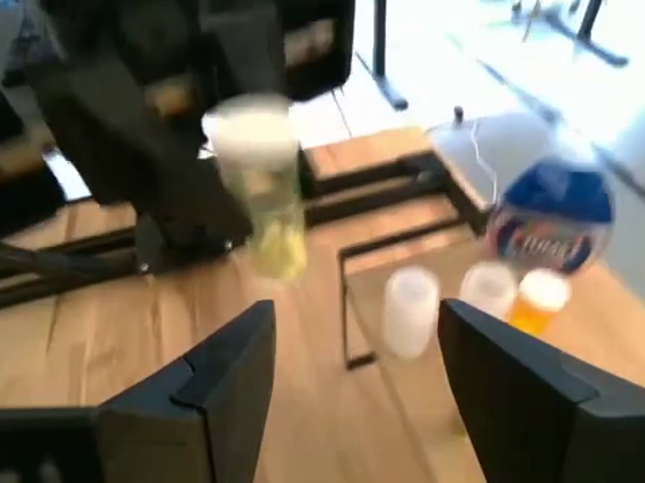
How far is the large blue-topped bottle @ 551,220 laterally from where the fingertips are? Answer: Right by 14.1 centimetres
How deep is the large blue-topped bottle @ 551,220 relative to the fingertips, in the gripper's pointing direction? Answer: 17.9 centimetres
After going 20 centimetres forward, am I still short of the white cap @ 546,287? (yes/no) Answer: No
Which way is the white cap @ 546,287, left or right of the gripper jaws? Answer: Right
